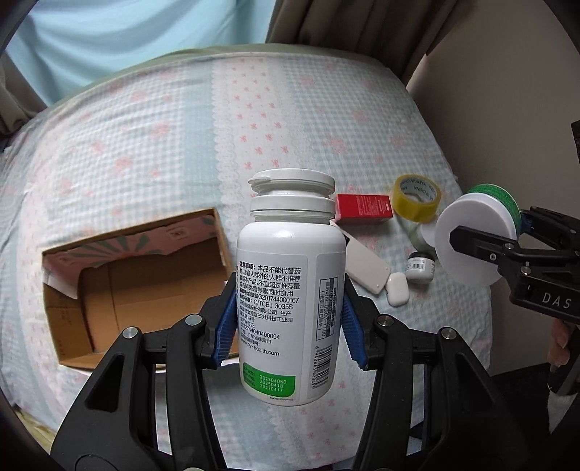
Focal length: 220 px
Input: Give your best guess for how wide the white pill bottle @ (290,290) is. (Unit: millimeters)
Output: I'd say 48 millimeters.
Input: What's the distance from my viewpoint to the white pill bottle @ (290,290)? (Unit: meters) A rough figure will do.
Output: 0.08 meters, roughly.
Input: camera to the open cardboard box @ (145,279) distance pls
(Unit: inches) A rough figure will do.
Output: Somewhere near 11 inches.
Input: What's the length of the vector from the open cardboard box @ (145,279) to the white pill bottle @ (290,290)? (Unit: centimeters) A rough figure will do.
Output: Around 30 centimeters, point to point.
